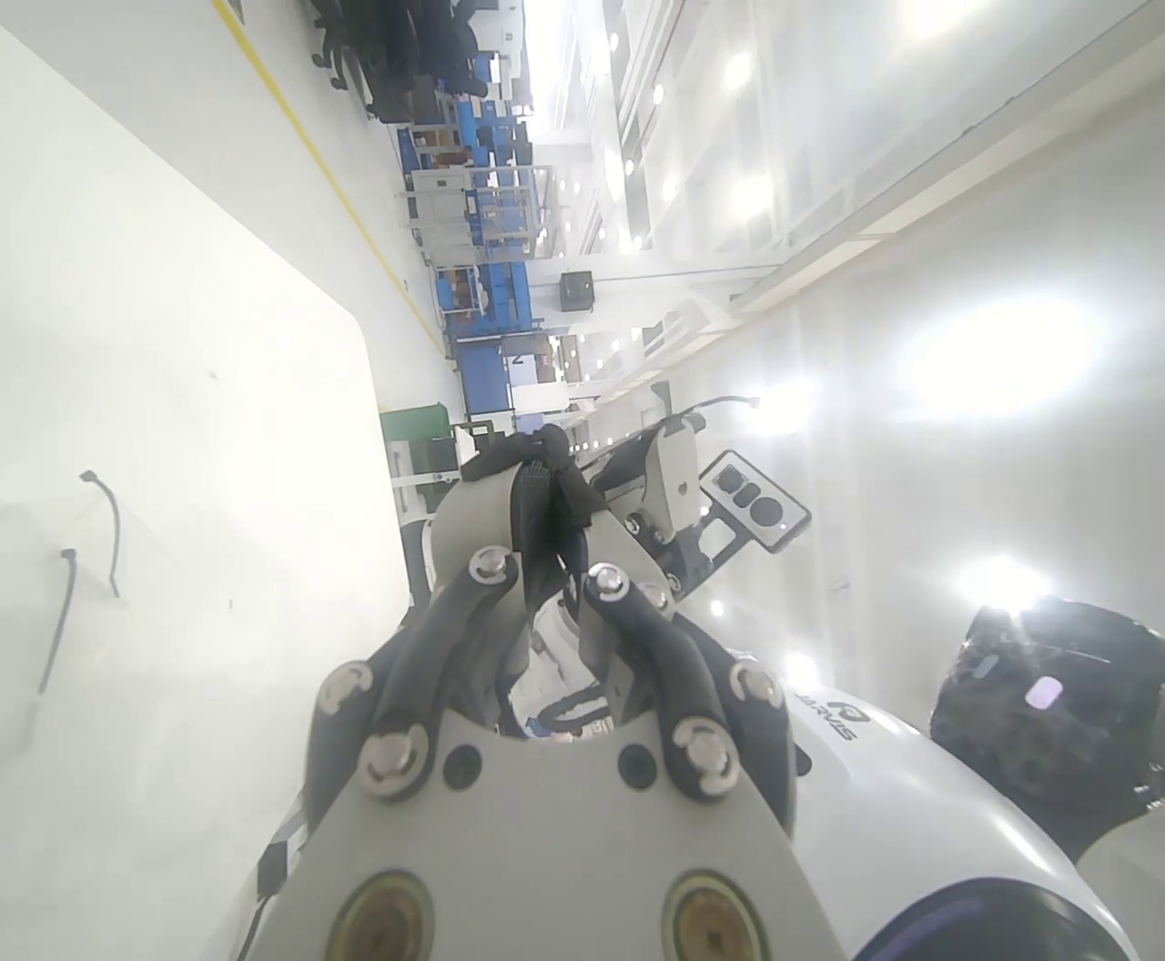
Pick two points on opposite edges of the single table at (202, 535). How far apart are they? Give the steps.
Real span ≈ 61.2 cm
Edges: (202, 194), (202, 946)
Span in pixels = 946 − 194 = 752 px
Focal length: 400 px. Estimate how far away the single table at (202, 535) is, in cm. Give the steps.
Distance from the camera = focal length × real span ÷ span in pixels = 400 × 61.2 ÷ 752 = 32.6 cm
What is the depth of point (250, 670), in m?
0.368
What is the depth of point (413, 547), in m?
2.522
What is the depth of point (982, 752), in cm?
41.5
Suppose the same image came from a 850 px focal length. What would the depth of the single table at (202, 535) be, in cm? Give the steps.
Distance from the camera = focal length × real span ÷ span in pixels = 850 × 61.2 ÷ 752 = 69.2 cm
